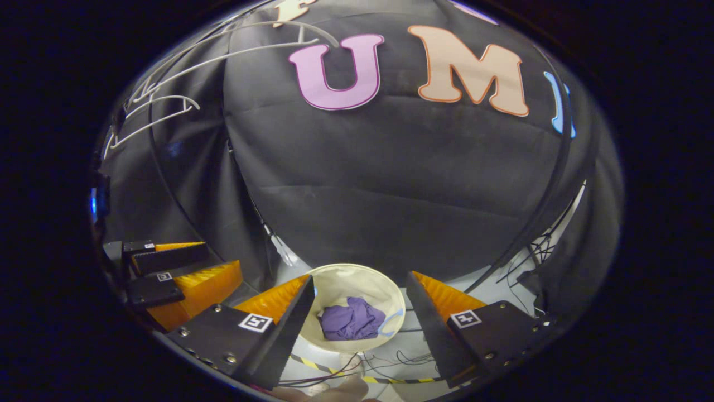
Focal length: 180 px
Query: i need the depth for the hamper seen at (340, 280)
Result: ~62.0 cm.
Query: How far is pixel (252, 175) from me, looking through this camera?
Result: ~61.1 cm.
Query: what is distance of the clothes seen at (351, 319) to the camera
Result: ~64.6 cm.
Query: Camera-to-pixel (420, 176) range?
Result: ~50.6 cm.
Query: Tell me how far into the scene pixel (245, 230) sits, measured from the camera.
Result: ~69.3 cm.
